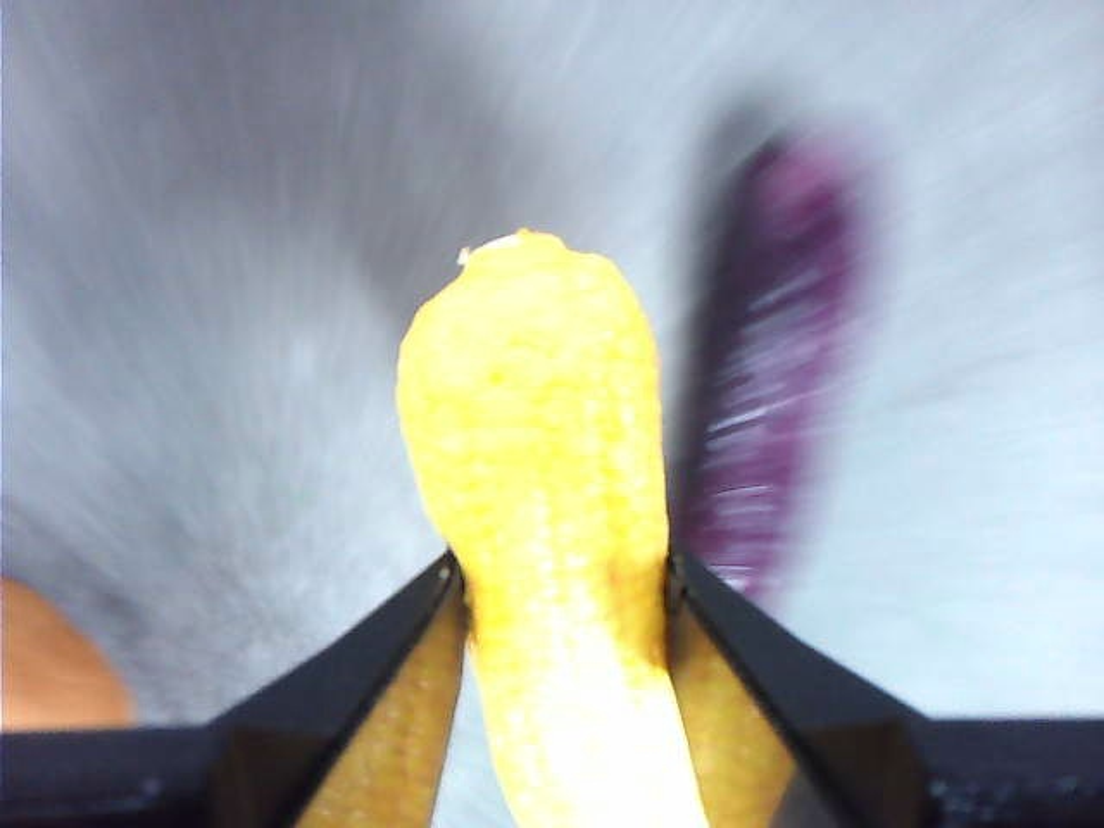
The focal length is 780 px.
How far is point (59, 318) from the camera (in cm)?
20.8
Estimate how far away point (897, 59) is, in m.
0.237
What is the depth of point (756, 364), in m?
0.213
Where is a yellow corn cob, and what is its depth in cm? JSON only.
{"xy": [526, 363], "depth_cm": 10.6}
